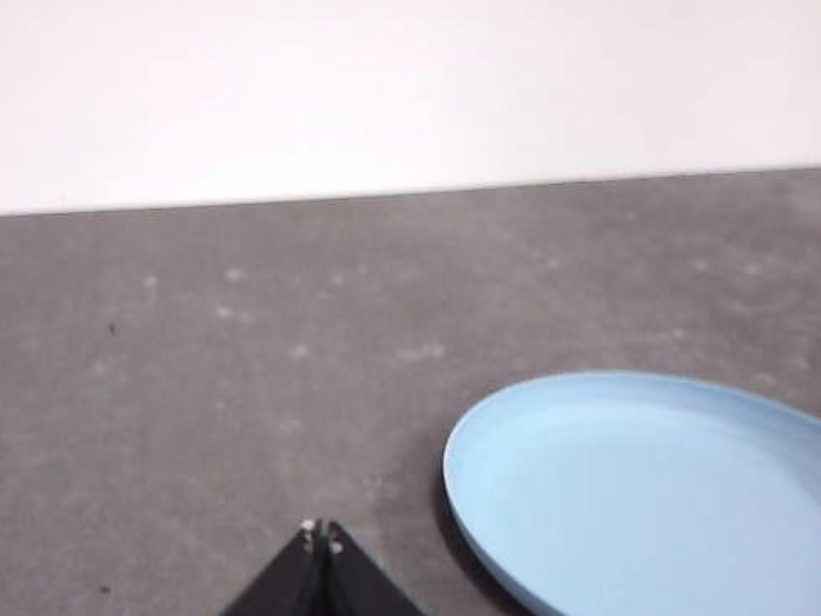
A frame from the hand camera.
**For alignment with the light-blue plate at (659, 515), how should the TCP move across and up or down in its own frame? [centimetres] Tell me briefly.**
Go 14.7cm to the right and 9.3cm down.

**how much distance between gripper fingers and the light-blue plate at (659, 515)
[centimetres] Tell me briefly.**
24.7cm away.

